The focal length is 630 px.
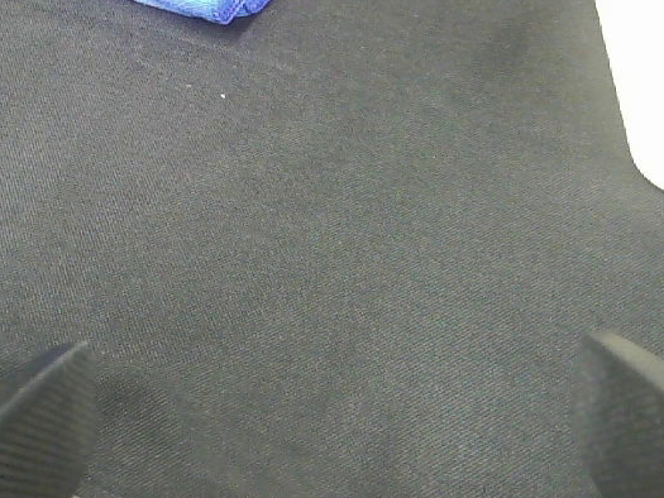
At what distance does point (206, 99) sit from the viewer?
0.407 metres

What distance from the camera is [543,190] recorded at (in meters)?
0.382

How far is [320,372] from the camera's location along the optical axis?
33.2cm

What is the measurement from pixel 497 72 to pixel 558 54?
0.151ft

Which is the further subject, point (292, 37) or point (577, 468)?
point (292, 37)

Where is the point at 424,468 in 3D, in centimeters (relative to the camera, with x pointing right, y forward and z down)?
(4.5, 31.3, 10.6)

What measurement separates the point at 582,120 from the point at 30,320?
348 mm

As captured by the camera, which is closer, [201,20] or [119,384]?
[119,384]

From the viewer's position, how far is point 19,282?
35.1 cm

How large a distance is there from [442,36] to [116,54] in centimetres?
22.1

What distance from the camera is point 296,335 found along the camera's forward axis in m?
0.340

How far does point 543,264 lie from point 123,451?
24.3cm

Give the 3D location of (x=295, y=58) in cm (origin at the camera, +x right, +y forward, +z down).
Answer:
(-2.5, 42.4, -12.9)

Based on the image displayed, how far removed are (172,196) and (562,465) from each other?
255mm

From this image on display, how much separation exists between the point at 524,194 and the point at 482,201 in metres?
0.026

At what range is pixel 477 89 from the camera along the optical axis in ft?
1.355

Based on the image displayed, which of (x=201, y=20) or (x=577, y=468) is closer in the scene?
(x=577, y=468)

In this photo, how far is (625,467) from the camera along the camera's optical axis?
10.6cm

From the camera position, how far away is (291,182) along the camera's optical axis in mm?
382

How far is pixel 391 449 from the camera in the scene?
31.7 cm

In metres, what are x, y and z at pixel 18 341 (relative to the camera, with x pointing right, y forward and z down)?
(-0.165, 0.338, 0.049)
